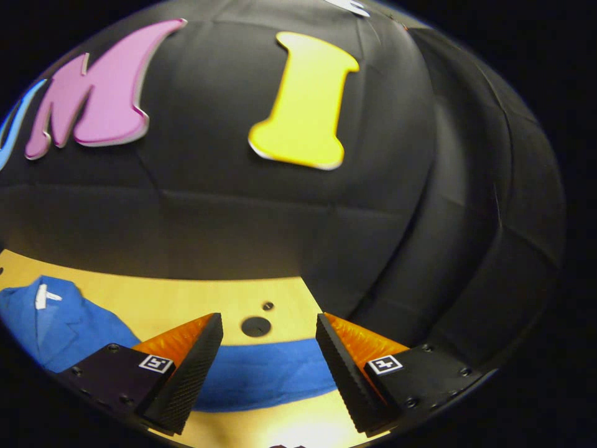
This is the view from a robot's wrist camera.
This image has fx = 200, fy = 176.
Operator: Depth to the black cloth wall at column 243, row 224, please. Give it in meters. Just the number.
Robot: 0.419
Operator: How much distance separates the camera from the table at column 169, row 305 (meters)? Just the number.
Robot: 0.294
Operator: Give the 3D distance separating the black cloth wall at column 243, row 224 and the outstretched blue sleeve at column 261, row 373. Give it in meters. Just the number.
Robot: 0.332
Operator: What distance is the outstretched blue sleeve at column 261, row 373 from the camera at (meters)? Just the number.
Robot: 0.211
